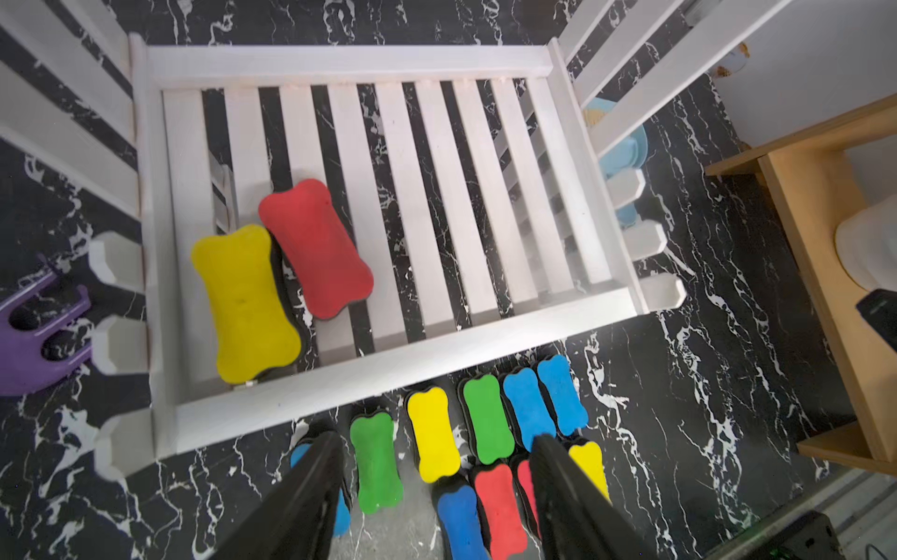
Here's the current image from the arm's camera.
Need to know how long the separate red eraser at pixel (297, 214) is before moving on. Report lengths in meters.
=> Approx. 0.06 m.
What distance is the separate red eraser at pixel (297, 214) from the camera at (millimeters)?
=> Approx. 164 mm.
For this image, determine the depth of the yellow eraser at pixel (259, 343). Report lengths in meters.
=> Approx. 0.15 m.
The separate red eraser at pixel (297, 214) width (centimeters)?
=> Approx. 3 cm.
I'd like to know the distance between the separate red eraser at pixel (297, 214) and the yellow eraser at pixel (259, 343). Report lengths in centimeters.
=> Approx. 6 cm.
